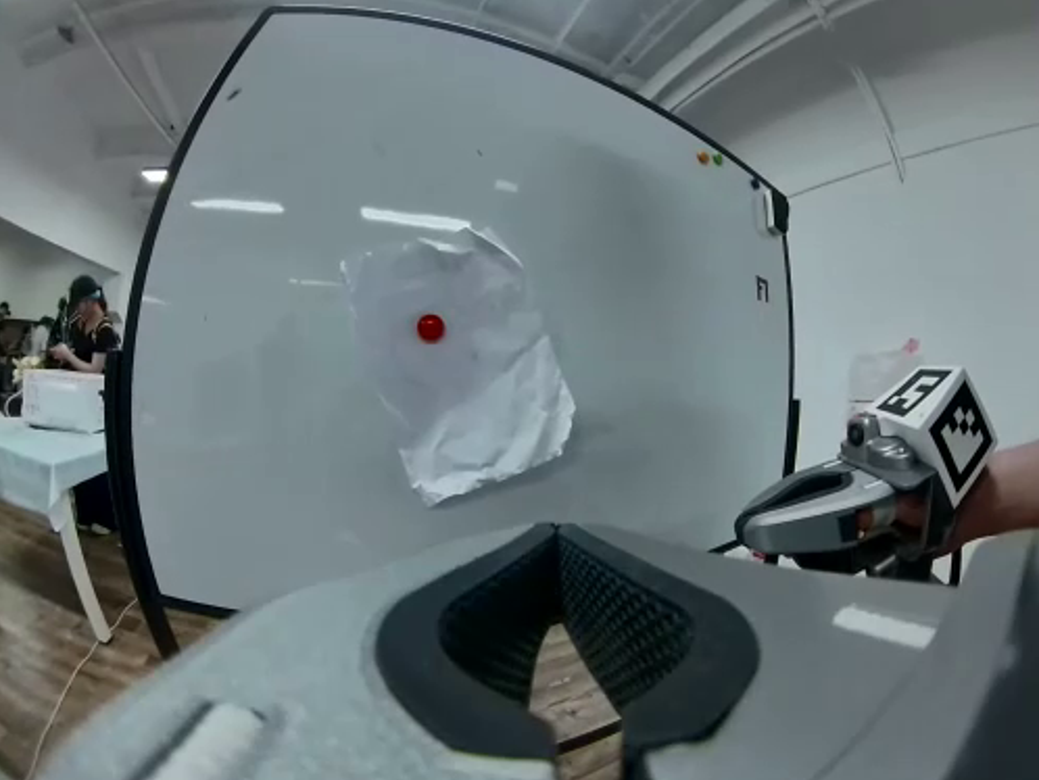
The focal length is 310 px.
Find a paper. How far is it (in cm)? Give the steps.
Position in the image: (482, 395)
Edges: (373, 388), (544, 322)
Apparent size = √((544 − 373)² + (388 − 322)²) = 183 px
Actual size ≈ 21.5 cm
Depth = focal length × actual size ÷ apparent size = 310 × 21.5 ÷ 183 = 36.4 cm
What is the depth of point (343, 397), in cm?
31.2
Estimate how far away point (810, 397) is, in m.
1.09
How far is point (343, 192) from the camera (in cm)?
30.6
